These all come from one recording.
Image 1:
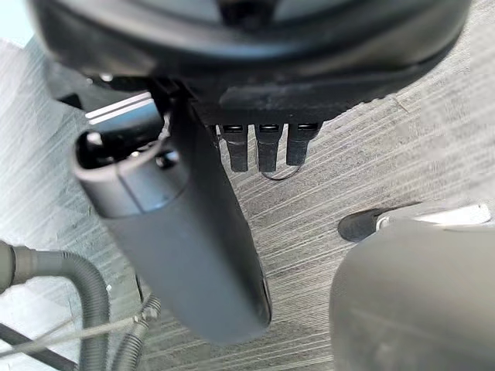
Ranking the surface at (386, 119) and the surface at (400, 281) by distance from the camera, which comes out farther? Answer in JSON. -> {"answer": "surface at (386, 119)"}
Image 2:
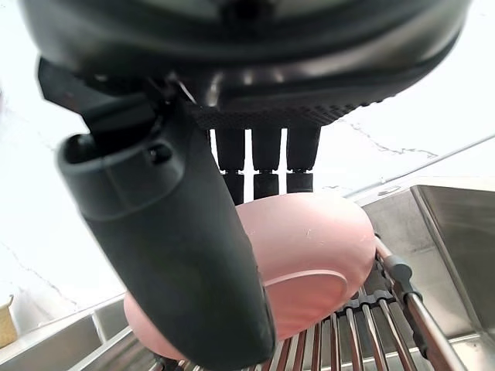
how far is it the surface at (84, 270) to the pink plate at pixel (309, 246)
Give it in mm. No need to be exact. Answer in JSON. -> {"answer_mm": 840}
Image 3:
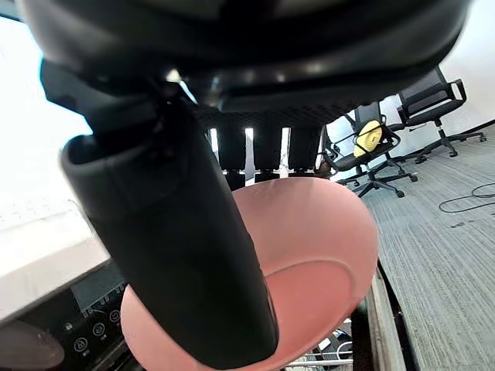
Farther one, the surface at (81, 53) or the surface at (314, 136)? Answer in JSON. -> {"answer": "surface at (314, 136)"}
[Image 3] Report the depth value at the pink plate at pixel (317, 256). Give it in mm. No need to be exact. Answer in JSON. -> {"answer_mm": 101}
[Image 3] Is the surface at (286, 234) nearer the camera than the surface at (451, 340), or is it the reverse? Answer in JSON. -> {"answer": "surface at (286, 234)"}
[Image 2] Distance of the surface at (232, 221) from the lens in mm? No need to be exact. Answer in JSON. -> {"answer_mm": 64}
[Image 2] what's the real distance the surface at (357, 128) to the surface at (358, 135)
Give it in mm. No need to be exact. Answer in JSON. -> {"answer_mm": 16}
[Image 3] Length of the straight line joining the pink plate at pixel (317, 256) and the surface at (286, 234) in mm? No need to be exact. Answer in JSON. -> {"answer_mm": 19}
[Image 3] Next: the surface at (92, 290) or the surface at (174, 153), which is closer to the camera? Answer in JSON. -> {"answer": "surface at (174, 153)"}
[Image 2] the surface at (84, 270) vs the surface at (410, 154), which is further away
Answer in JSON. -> {"answer": "surface at (84, 270)"}
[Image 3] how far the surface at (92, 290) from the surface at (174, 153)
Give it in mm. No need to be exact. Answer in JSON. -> {"answer_mm": 360}
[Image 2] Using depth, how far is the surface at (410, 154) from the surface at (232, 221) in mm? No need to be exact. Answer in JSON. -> {"answer_mm": 469}
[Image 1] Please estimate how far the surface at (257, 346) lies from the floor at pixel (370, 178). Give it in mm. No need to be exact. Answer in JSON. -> {"answer_mm": 592}
